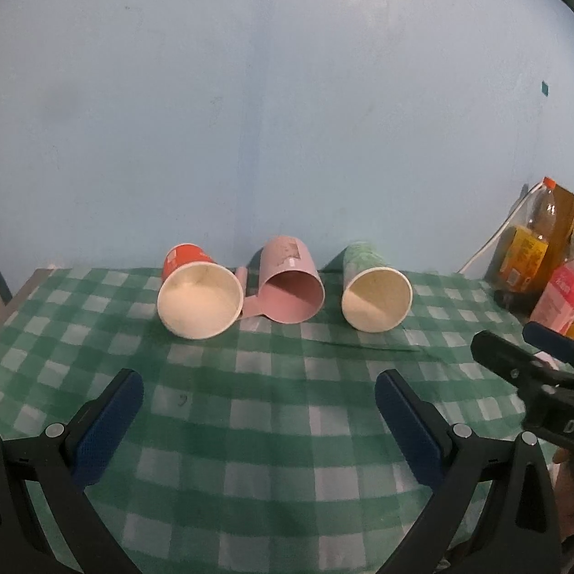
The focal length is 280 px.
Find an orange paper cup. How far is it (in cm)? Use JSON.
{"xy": [199, 297], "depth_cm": 30.9}
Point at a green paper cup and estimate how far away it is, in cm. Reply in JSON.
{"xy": [377, 292], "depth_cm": 35.2}
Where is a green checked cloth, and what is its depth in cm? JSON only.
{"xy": [258, 457], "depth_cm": 19.3}
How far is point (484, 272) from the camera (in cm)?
45.5
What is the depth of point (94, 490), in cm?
14.4
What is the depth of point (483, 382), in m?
0.252
